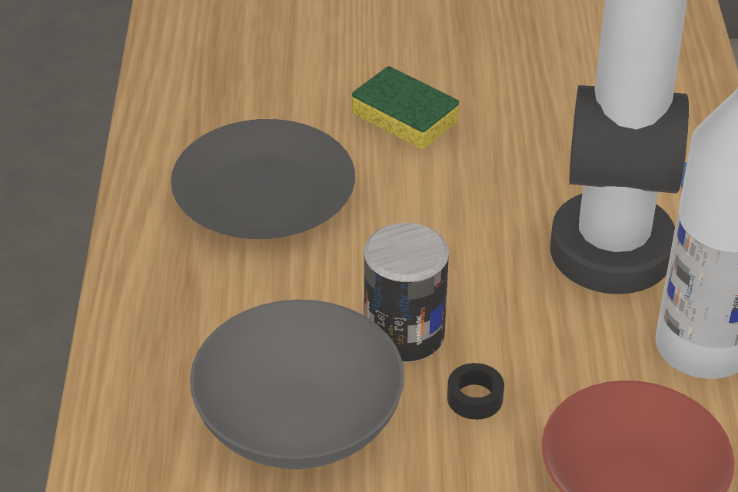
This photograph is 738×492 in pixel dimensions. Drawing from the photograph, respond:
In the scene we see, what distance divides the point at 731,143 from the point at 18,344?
1.52 meters

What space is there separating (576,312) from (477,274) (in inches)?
4.02

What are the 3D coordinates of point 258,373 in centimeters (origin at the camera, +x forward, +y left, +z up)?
(141.9, 9.8, -11.3)

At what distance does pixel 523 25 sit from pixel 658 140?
454 mm

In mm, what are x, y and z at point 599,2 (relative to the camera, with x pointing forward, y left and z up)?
(1857, -267, 282)

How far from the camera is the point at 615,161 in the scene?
1.41m

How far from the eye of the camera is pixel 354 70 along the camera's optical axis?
1760 mm

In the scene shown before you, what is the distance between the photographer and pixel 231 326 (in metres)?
1.41

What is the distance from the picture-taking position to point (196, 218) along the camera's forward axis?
5.094 feet

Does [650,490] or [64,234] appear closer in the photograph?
[650,490]

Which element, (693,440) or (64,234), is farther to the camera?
(64,234)

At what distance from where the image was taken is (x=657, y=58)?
1369 mm

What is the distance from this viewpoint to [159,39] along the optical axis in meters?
1.80

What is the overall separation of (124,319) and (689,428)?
0.52 m

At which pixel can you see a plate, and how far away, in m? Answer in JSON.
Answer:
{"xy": [263, 178], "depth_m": 1.621}

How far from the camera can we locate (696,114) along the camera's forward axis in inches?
67.17

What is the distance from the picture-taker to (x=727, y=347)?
140.2cm

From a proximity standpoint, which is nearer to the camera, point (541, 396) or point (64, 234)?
point (541, 396)
